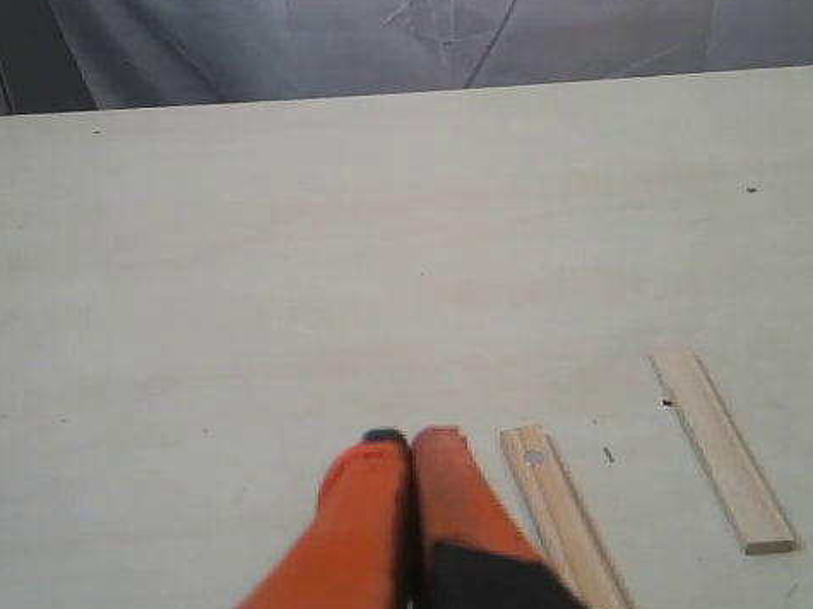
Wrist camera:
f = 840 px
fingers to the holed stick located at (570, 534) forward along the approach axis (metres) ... 0.159
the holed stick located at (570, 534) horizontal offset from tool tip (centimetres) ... right 6.0
